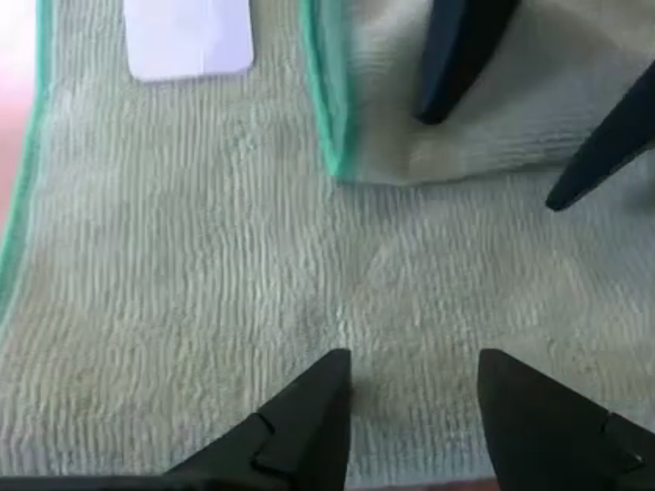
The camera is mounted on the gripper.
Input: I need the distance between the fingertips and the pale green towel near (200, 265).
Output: Something like 66 millimeters.
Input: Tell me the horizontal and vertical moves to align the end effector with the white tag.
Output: Move 67 millimeters to the left and 73 millimeters up to align with the white tag.
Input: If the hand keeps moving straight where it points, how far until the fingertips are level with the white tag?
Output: 72 millimeters or so.
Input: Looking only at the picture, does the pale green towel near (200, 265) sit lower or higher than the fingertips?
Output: In the picture, the pale green towel near (200, 265) appears higher than the fingertips.
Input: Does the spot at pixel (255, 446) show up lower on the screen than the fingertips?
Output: Yes.
